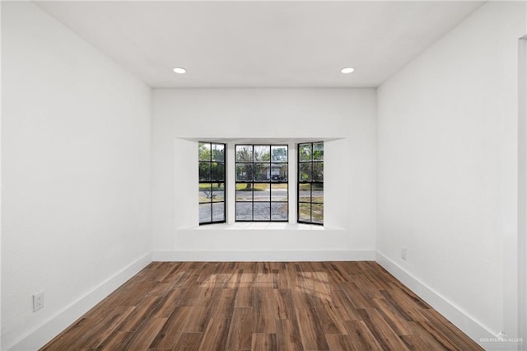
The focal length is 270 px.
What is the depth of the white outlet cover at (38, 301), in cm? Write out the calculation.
Edge pixels: (38, 292), (38, 310)
True size ≈ 12.8 cm
Size in the image = 310 - 292 = 18 px
Distance from the camera = focal length × true size / size in the image = 270 × 12.8 / 18 = 192.0 cm
